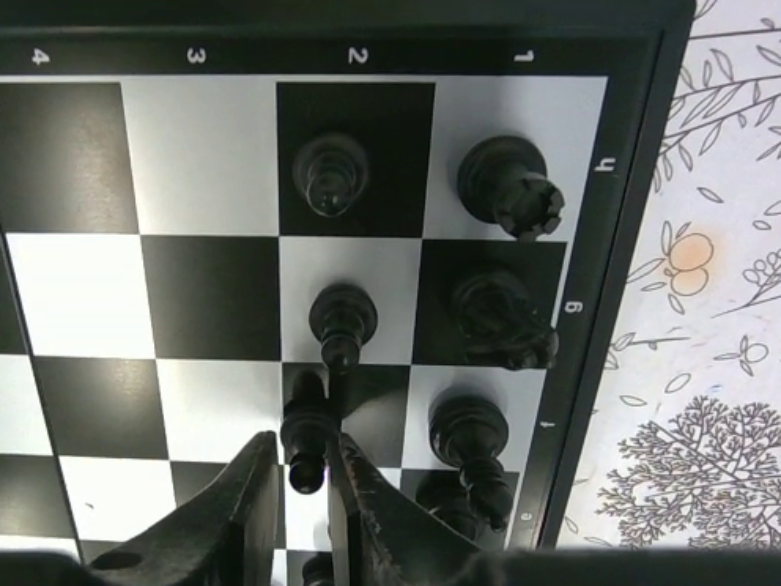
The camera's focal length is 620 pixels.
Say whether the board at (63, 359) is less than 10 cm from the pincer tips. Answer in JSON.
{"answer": true}
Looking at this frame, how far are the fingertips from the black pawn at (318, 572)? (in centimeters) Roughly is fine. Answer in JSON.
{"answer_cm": 5}
